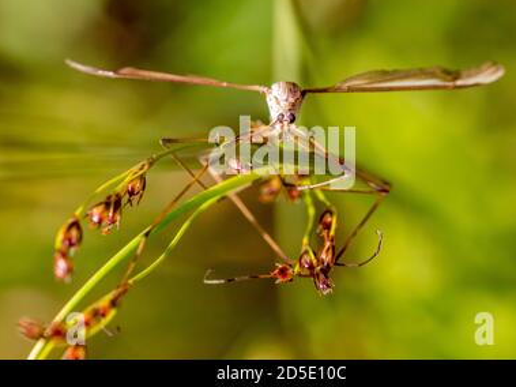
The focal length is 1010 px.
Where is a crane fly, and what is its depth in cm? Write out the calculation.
Location: (304, 187)
Endpoints: (104, 207), (504, 72)
Apparent size = sqrt((504 - 104)**2 + (207 - 72)**2) = 422 px
True size ~ 3.9 cm
Depth = focal length * true size / apparent size = 1010 * 3.9 / 422 = 9.3 cm
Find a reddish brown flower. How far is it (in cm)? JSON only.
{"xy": [106, 213], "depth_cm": 8.4}
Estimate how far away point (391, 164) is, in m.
0.12
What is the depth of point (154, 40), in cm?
12.9
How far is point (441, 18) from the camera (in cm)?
12.5
